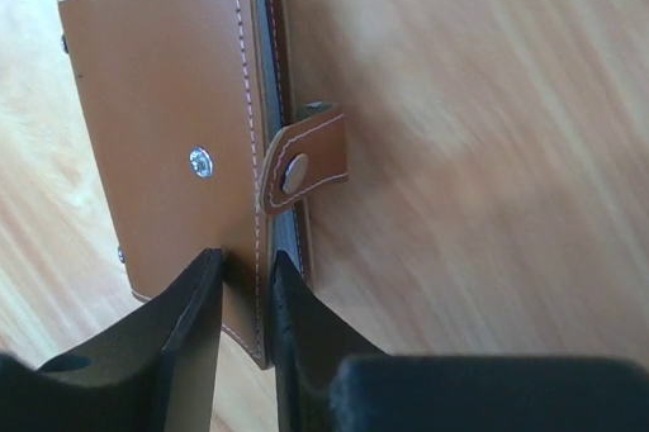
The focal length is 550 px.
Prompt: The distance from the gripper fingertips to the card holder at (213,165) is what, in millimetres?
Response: 28 millimetres.

